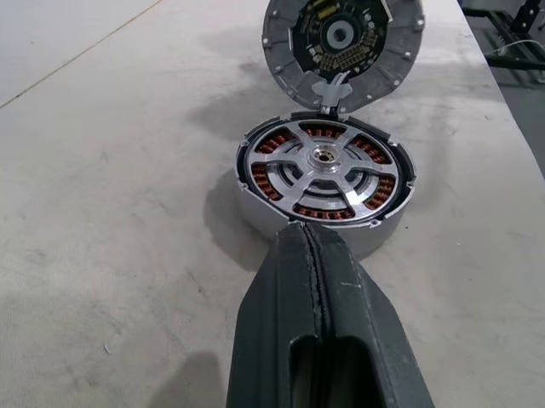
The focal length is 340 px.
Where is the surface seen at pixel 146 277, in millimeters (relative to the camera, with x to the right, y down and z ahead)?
(-54, 31, 143)

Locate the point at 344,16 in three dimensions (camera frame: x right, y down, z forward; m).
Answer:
(0.037, -0.097, 0.171)

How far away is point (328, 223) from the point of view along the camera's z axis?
0.133 meters

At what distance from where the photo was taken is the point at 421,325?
0.424 feet

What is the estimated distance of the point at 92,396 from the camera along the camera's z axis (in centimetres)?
11.2

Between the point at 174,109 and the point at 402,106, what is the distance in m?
0.163

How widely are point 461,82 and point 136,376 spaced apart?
0.994 ft

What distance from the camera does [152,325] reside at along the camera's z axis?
129 mm

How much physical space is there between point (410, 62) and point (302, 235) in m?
0.131

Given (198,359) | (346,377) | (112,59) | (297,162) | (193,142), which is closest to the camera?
(346,377)

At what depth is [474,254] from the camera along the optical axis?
0.504 feet

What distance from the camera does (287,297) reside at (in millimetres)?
65

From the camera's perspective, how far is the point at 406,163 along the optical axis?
0.515 feet

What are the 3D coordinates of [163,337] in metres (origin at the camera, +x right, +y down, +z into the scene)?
(-0.041, 0.050, 0.126)

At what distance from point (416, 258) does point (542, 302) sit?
0.053 m

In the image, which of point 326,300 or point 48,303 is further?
point 48,303

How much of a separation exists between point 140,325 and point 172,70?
0.215 meters

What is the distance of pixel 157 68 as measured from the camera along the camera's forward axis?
0.274m

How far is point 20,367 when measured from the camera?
118mm

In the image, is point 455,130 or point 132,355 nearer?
point 132,355

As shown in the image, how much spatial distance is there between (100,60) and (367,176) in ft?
0.823

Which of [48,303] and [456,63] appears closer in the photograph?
[48,303]

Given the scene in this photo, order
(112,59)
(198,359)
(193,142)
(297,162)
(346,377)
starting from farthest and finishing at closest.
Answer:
(112,59)
(193,142)
(297,162)
(198,359)
(346,377)
